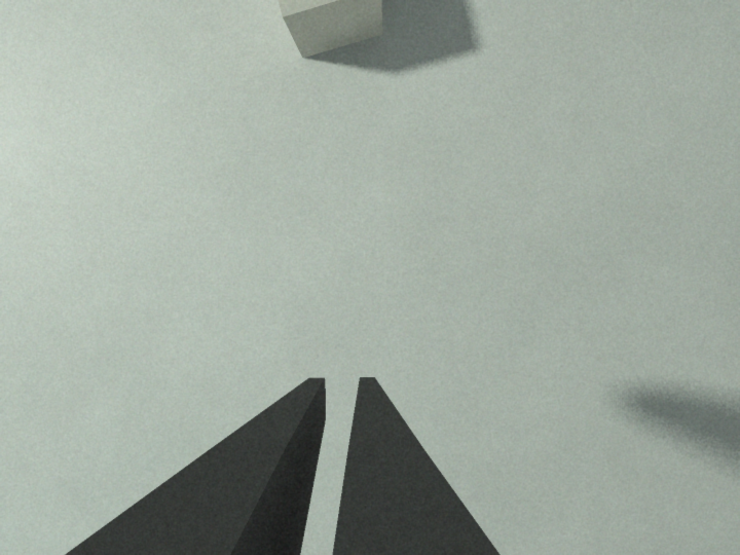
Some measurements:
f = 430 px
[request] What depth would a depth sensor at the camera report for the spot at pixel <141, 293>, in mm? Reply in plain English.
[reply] The range from the camera to the spot at pixel <141, 293> is 276 millimetres.
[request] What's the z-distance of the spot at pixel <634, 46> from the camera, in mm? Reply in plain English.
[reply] The distance between the lens and the spot at pixel <634, 46> is 248 millimetres.
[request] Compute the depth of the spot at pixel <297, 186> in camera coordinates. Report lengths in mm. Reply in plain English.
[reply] Measured from the camera, the spot at pixel <297, 186> is 265 millimetres away.
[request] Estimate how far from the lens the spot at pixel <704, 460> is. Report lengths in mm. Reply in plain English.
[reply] The z-distance from the camera to the spot at pixel <704, 460> is 271 millimetres.
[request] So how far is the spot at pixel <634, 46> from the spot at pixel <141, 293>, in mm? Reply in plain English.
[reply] A straight line from the spot at pixel <634, 46> to the spot at pixel <141, 293> would be 330 millimetres long.
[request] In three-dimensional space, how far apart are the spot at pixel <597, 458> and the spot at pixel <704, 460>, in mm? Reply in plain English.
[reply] The estimated distance from the spot at pixel <704, 460> to the spot at pixel <597, 458> is 65 millimetres.
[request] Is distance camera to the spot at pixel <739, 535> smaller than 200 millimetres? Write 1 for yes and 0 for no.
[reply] 0
